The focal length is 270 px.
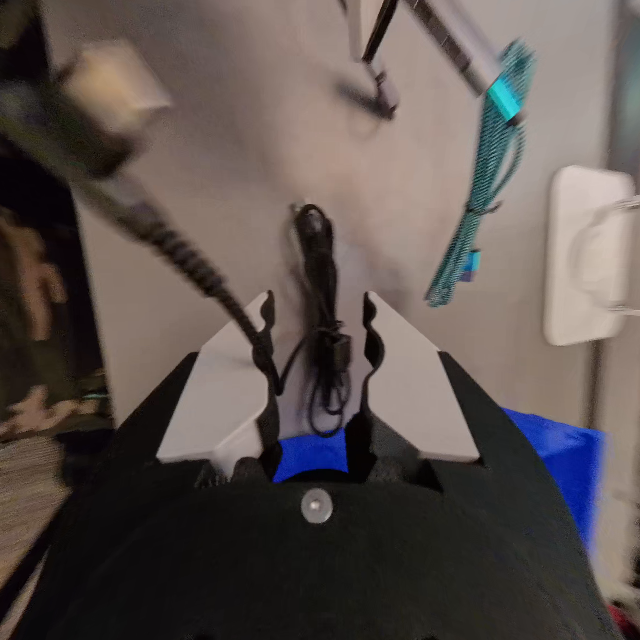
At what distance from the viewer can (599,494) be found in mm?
447

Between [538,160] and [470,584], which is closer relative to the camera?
[470,584]

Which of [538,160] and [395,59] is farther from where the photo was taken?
[538,160]

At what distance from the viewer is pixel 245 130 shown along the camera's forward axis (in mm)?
196

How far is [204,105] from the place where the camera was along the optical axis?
18.4 centimetres

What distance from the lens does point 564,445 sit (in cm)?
20.4

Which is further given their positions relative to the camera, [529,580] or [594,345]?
[594,345]

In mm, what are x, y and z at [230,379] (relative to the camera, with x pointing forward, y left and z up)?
(80, 27, -18)

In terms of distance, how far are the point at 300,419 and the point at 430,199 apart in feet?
0.797

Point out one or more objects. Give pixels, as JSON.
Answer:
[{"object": "black cable", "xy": [195, 265]}]

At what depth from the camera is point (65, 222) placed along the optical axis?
250mm

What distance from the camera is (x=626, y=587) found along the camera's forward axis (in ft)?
2.322

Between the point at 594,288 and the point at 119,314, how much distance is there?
21.57 inches

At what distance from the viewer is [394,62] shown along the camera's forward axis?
235 mm

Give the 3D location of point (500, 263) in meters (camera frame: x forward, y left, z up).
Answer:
(0.309, -0.208, 0.065)

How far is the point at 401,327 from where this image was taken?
0.342 feet

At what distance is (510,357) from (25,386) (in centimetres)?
48.5

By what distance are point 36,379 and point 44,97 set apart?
278 mm
